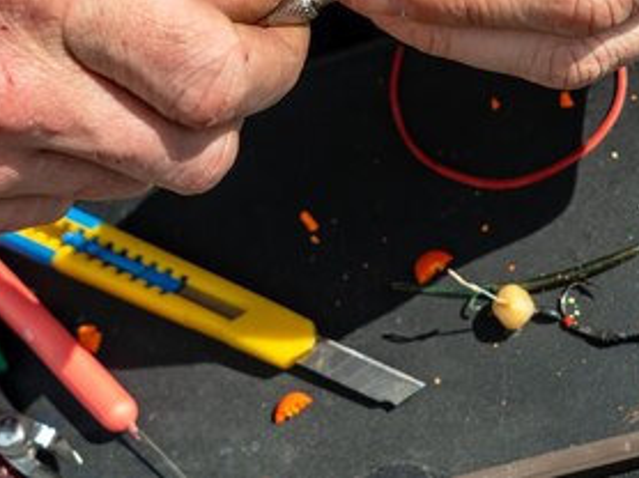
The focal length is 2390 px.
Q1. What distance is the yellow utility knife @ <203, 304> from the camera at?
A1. Approximately 28.8 inches

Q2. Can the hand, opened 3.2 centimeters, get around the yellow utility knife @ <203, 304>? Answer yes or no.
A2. Yes

